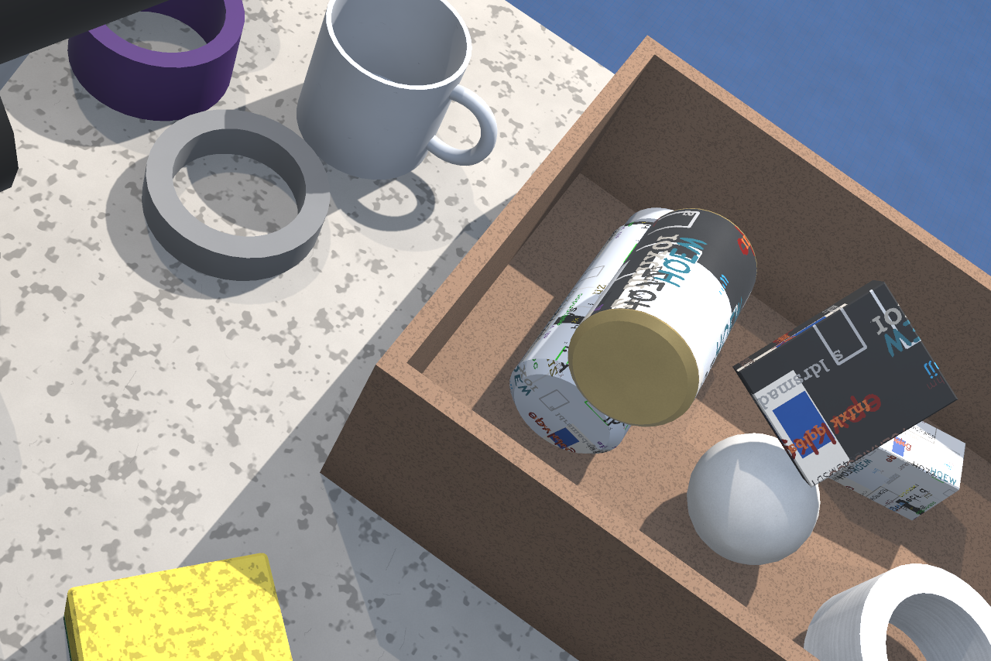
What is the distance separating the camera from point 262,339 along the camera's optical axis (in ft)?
2.332

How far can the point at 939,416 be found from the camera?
2.735ft

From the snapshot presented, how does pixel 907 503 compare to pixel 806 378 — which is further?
pixel 907 503

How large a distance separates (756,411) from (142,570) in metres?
0.383

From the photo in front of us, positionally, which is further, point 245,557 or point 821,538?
point 821,538

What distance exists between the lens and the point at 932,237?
0.755 meters

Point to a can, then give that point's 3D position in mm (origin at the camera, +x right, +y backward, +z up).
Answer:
(663, 318), at (79, -597, 6)

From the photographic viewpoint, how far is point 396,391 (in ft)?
1.939

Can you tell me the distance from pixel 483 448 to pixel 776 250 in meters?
0.308

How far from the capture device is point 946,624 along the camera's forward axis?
0.707 metres

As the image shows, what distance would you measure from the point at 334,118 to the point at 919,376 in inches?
14.22

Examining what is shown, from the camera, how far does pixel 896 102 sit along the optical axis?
83.09 inches

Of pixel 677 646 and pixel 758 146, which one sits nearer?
pixel 677 646

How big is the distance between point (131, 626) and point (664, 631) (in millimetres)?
248

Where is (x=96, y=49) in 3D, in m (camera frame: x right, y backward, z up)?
(-0.226, -0.725, 0.159)

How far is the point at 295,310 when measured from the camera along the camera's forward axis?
2.386ft

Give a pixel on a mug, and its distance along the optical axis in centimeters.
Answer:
[378, 110], 73.9 centimeters

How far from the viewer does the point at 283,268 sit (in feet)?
2.406

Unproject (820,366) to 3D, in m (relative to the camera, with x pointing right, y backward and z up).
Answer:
(0.168, -0.660, -0.019)
